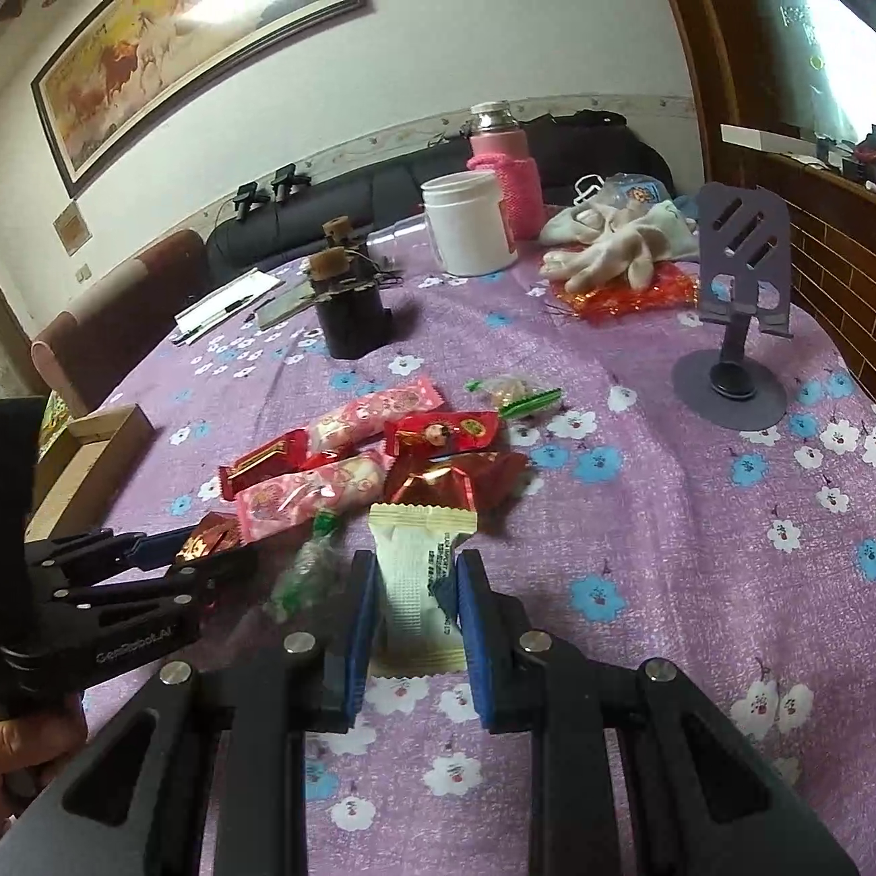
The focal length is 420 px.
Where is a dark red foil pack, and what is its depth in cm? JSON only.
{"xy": [425, 436], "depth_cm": 22.7}
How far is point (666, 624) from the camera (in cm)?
13.1
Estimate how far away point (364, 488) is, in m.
0.215
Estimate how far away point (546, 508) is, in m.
0.190
